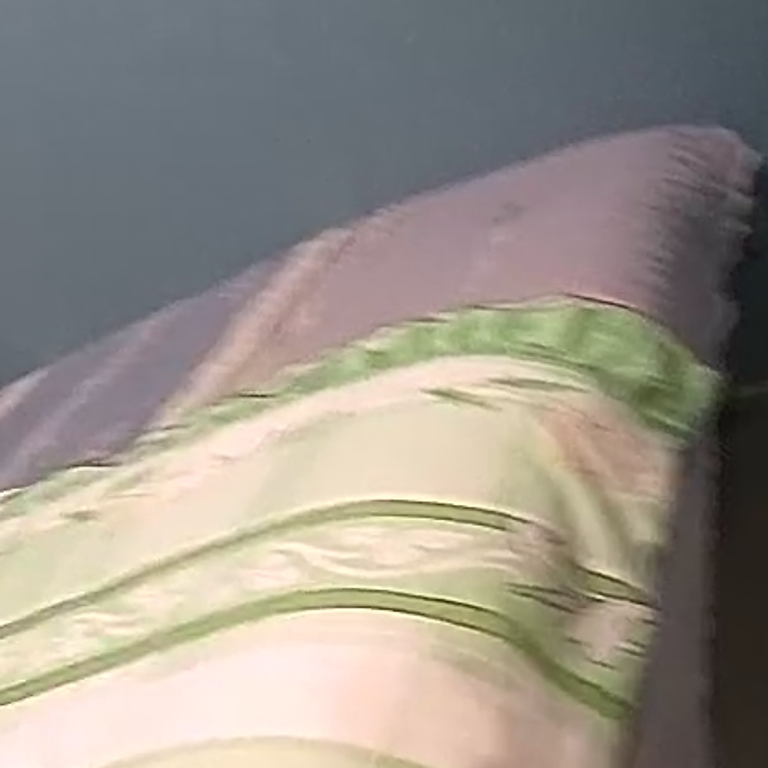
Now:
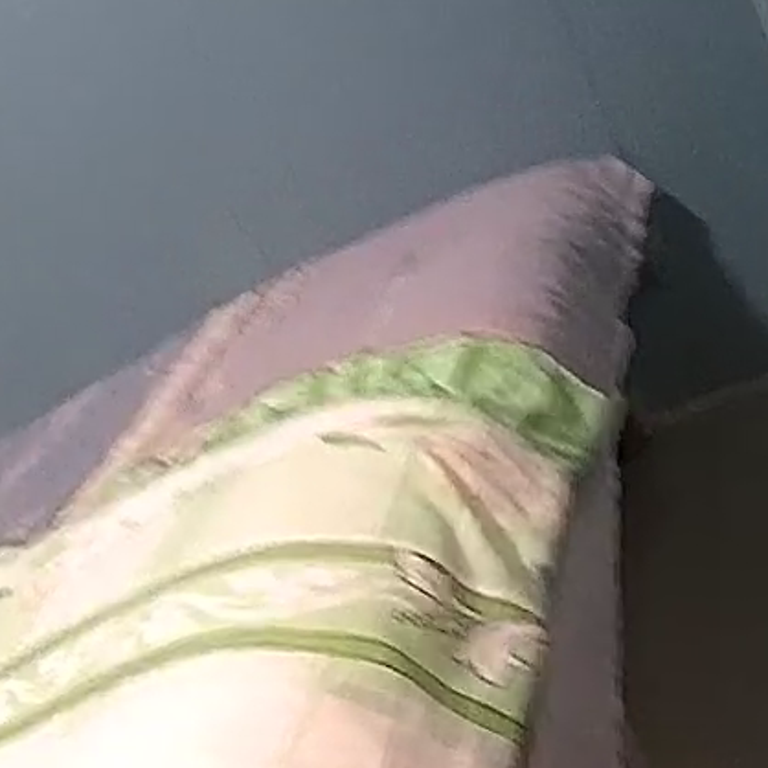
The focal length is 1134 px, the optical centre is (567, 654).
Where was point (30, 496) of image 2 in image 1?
[105, 415]
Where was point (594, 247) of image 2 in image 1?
[700, 216]
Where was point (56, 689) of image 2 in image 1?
[145, 627]
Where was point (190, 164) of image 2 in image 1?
[289, 93]
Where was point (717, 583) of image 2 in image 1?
out of view
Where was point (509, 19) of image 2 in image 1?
out of view
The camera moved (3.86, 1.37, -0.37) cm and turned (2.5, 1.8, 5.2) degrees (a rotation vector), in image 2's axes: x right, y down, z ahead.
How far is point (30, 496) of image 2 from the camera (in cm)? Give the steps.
Match in image 1: (105, 415)
Lens distortion: too large to triangulate
Estimated depth: about 135.8 cm
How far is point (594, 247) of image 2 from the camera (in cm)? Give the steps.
Match in image 1: (700, 216)
Lens distortion: too large to triangulate
Estimated depth: about 127.7 cm
